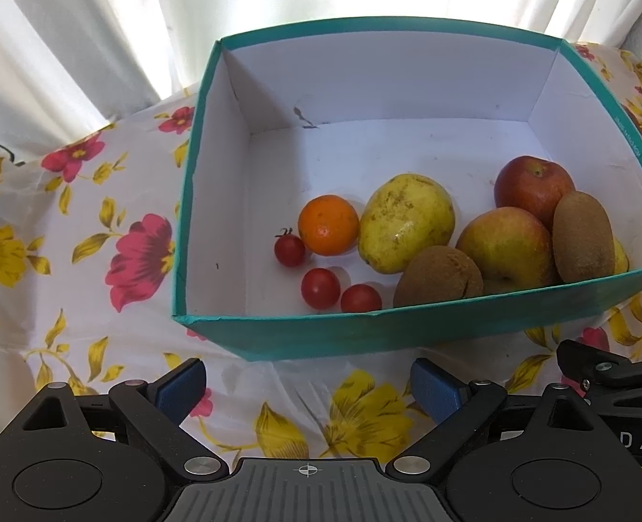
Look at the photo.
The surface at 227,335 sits fifteen centimetres from the camera.
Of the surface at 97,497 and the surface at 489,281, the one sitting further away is the surface at 489,281.
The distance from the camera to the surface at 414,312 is thirteen centimetres.
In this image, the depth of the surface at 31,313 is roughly twenty-five centimetres.
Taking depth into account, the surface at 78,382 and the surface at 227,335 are eighteen centimetres apart.
